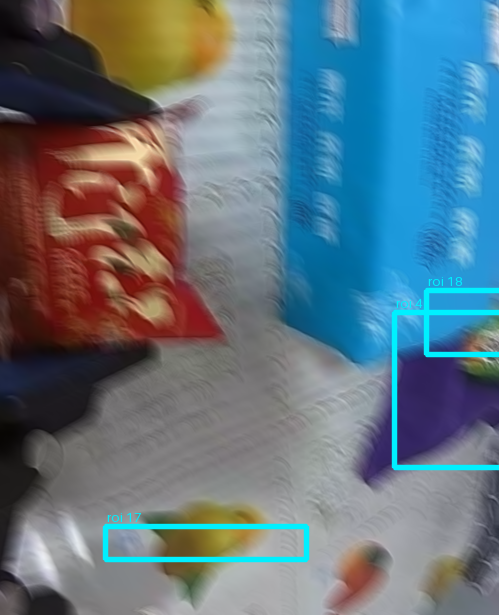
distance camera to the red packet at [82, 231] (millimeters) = 96
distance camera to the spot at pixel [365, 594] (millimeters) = 381
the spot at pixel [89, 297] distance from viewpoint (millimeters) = 99
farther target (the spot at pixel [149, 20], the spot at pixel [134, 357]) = spot at pixel [149, 20]
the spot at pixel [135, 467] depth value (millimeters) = 219
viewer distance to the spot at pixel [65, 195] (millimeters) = 95
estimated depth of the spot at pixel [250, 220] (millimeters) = 211
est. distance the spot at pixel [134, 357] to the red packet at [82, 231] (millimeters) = 30
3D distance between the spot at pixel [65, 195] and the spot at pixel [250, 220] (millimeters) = 123
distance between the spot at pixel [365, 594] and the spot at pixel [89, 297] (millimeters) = 391
